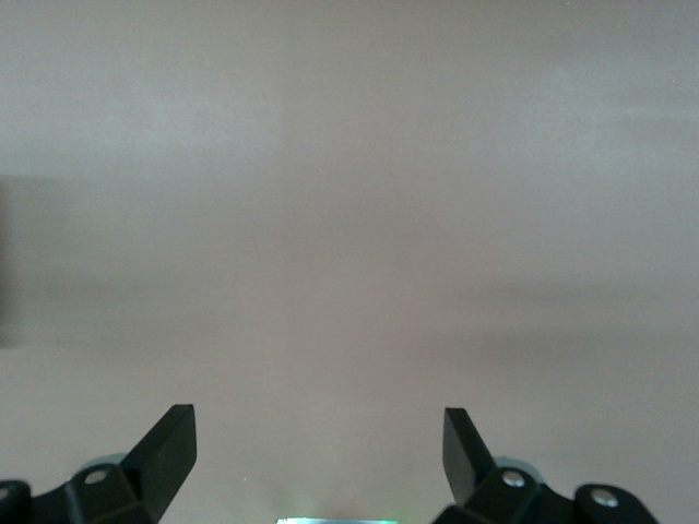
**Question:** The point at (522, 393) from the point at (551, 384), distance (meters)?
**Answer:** 0.043 meters

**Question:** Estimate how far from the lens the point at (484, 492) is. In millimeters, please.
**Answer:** 102 millimeters

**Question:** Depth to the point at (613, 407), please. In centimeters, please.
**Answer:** 62.6 centimeters

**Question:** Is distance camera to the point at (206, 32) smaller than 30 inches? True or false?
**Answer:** true

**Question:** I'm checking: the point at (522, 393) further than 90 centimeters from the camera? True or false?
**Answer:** false

